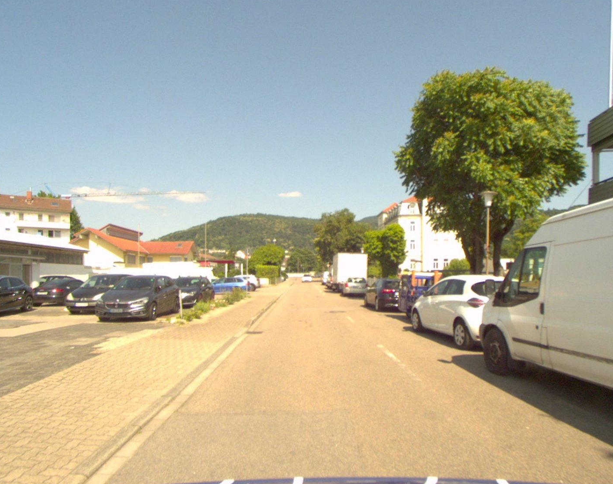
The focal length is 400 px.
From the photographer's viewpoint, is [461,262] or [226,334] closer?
[226,334]

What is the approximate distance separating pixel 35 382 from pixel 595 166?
2244cm

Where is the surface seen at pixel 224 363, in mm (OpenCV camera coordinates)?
(-1645, 2401, 7581)

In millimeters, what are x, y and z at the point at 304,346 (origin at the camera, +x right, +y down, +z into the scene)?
(-63, 2482, 9141)

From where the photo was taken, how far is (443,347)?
9.03 metres

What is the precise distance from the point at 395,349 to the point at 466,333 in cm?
155

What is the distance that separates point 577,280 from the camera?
437 centimetres

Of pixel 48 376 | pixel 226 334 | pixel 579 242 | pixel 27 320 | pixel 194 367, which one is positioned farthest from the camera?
pixel 27 320

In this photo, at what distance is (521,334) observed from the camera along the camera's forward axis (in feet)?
17.1

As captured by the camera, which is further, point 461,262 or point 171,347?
point 461,262

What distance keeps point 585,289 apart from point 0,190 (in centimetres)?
8779

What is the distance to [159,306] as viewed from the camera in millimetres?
13594

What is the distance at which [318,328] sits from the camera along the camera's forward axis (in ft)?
40.1

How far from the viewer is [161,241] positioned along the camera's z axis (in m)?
67.2

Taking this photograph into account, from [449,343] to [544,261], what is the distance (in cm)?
509

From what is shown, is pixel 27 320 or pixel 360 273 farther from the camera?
pixel 360 273

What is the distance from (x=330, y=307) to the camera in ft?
64.5

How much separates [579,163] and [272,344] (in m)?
18.9

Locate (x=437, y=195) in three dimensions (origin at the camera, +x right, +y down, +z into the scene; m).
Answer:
(6.24, -2.16, 19.52)

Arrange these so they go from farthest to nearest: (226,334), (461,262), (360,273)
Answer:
(461,262) > (360,273) > (226,334)

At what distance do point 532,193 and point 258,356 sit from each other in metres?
15.2

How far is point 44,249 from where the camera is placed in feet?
91.3

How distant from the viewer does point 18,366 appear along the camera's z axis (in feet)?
22.2
